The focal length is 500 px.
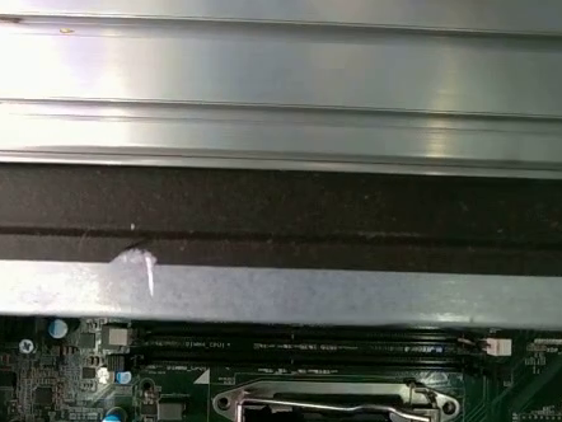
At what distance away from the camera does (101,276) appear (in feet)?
0.19

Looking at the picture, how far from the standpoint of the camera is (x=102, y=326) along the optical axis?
7.78 inches

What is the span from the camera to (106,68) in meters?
0.24

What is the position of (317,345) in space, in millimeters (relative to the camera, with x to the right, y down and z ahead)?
(15, 56, 207)

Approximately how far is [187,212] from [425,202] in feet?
0.09

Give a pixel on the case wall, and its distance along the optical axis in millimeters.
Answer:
[243, 284], 61 millimeters

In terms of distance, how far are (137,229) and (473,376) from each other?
0.639ft

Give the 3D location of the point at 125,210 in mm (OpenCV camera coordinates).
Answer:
(-19, 0, 59)

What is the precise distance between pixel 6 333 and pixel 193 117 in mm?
127

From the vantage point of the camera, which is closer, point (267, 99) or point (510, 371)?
point (510, 371)

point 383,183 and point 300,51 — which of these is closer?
point 383,183

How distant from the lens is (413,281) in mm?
63

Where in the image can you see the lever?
(338, 407)

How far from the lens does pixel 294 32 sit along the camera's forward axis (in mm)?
245

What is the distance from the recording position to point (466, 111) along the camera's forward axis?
250mm

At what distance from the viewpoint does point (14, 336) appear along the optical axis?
19.7 centimetres

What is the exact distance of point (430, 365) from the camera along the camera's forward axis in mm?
211

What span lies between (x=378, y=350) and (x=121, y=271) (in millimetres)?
169

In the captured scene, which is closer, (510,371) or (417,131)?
(510,371)
